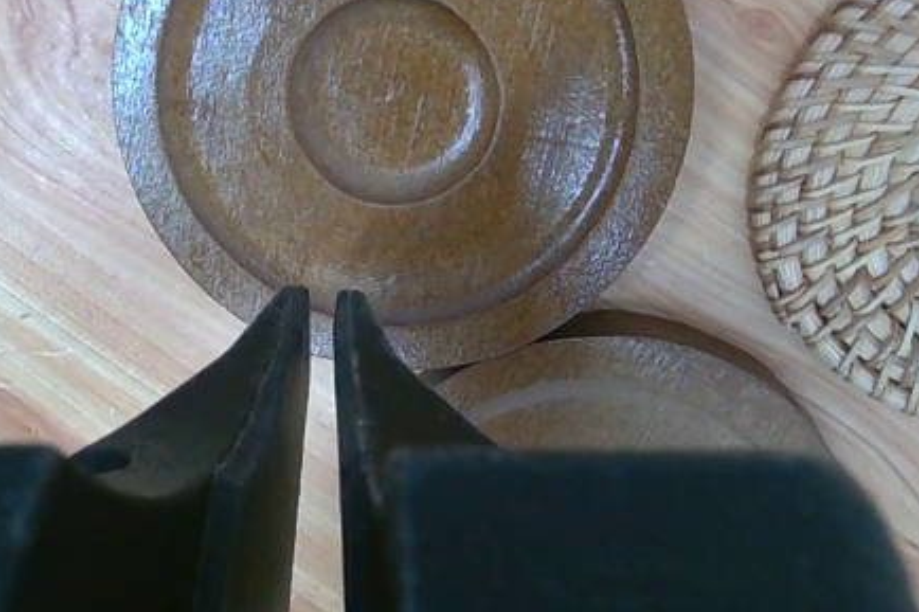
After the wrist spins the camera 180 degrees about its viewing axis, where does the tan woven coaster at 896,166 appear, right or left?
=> Left.
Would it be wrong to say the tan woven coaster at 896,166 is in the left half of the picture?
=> Yes.
